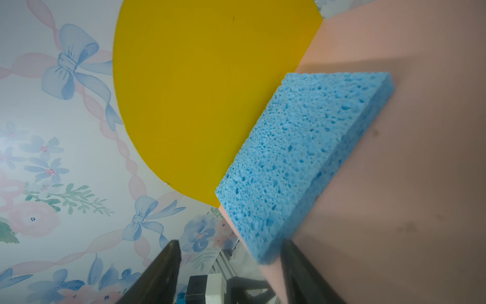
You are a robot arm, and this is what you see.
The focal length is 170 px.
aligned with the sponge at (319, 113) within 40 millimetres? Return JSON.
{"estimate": false}
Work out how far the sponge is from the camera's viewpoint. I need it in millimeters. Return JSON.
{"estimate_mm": 107}
